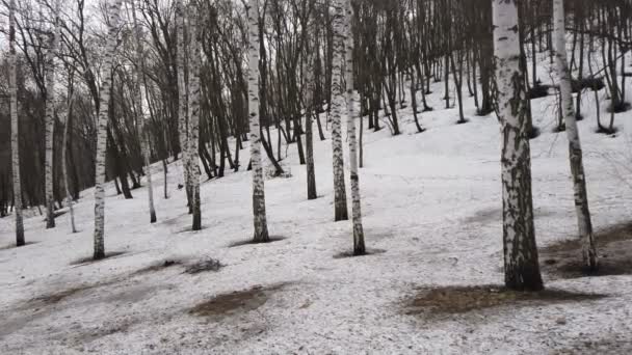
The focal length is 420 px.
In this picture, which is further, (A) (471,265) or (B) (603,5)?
(B) (603,5)

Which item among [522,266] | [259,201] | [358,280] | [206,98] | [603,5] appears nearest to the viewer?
[522,266]

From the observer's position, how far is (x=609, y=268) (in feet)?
18.7

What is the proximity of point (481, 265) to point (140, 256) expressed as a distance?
782 cm

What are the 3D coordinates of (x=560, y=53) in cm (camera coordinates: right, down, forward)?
(357, -181, 606)

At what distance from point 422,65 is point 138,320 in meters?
32.4

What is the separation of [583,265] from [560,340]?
276cm

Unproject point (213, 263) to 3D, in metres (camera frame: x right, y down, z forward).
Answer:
(-2.04, 1.71, 8.27)

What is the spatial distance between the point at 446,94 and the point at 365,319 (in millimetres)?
23892

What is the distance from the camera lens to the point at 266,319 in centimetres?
506

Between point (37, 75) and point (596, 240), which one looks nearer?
point (596, 240)

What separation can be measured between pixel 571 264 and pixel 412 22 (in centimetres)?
2762

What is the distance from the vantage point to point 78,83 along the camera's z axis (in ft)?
77.9

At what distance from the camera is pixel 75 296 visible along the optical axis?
7469 millimetres

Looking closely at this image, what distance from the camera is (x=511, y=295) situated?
485 centimetres

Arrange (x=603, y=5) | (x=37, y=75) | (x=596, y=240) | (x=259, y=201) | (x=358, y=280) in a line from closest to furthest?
1. (x=358, y=280)
2. (x=596, y=240)
3. (x=259, y=201)
4. (x=603, y=5)
5. (x=37, y=75)

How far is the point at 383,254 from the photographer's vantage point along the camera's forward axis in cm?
774

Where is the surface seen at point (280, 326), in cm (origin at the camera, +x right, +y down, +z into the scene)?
(-41, 172, 478)

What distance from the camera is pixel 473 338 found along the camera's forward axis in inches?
153

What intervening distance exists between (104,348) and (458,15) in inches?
1134

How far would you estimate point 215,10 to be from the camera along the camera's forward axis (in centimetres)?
2103

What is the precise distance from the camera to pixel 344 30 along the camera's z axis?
9.23 metres
